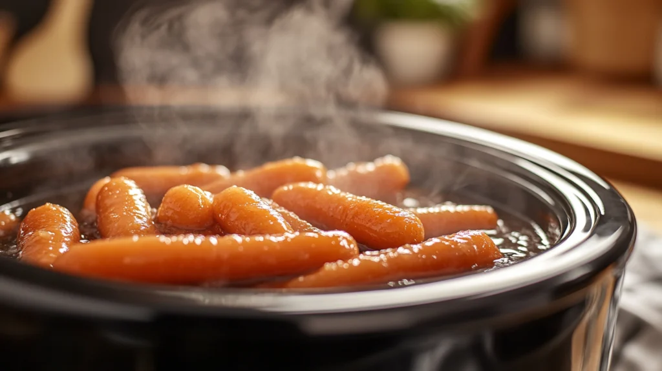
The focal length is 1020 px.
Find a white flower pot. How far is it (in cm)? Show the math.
Pixel: (415, 51)
Opposite edges: (375, 45), (453, 57)
Apparent size = sqrt((453 - 375)^2 + (57 - 45)^2) = 79 px
Actual size: about 11.0 cm
Distance = focal length * actual size / apparent size = 1020 * 11.0 / 79 = 142.0 cm
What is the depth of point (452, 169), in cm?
75.9
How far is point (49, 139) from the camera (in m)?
0.757
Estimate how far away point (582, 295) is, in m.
0.560
